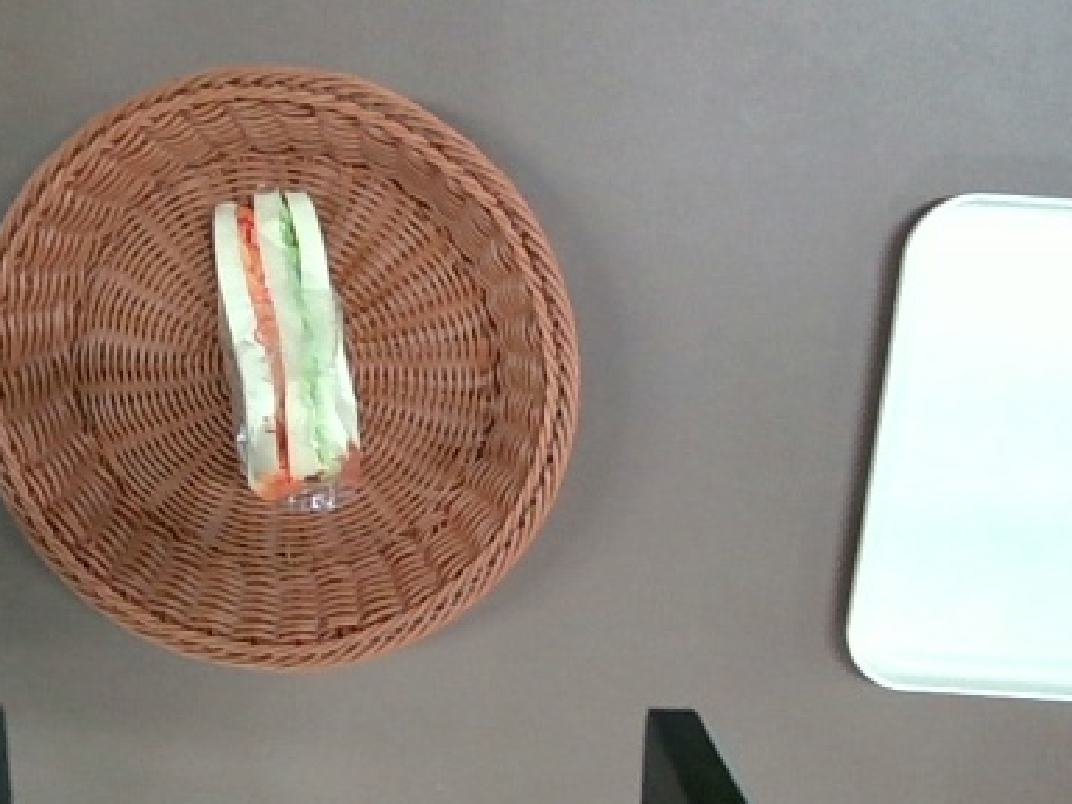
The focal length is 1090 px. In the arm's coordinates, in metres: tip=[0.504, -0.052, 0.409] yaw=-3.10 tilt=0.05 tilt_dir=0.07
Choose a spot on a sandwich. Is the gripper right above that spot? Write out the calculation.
Sandwich: pixel (274, 280)
Where the gripper would land: (425, 352)
Gap right in the picture ≈ -0.066 m
Gap up in the picture ≈ 0.041 m
Picture right, in the arm's axes = (cos(yaw), sin(yaw)) = (cos(-3.10), sin(-3.10)) = (-0.999, -0.042)
Picture up, in the arm's axes = (-sin(yaw), cos(yaw)) = (0.042, -0.999)
Move = gap right × picture right + gap up × picture up = -0.066 × (-0.999, -0.042) + 0.041 × (0.042, -0.999) = (0.068, -0.038) m
Target = tip + move = (0.504, -0.052) + (0.068, -0.038) = (0.572, -0.090) m
Length of the move = √(0.068² + (-0.038)²) = 0.078 m
Lined up (within 0.02 m)? 0.078 ≥ 0.02, so no
